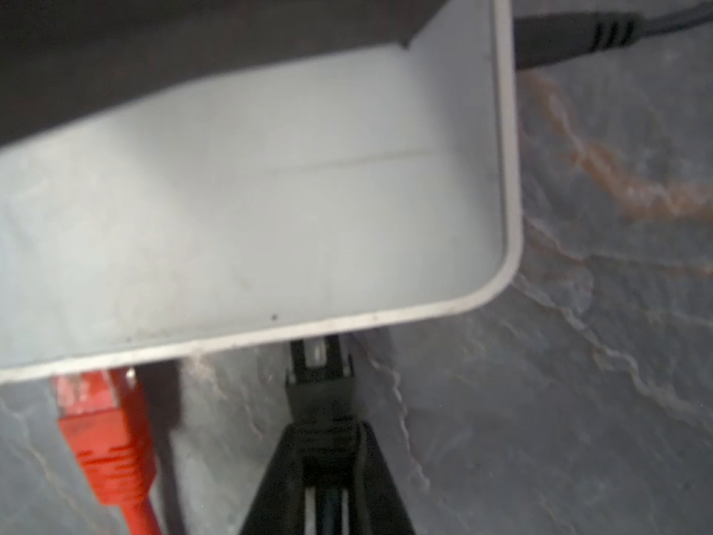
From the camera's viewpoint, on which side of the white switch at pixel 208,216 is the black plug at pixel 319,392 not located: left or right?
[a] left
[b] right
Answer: [a]
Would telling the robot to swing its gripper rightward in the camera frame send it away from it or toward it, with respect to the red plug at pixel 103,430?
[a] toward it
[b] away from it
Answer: [b]
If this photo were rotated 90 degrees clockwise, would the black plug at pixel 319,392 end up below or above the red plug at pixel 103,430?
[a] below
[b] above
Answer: [a]
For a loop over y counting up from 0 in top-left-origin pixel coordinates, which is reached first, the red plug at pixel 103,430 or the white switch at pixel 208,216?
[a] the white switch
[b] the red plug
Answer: [a]
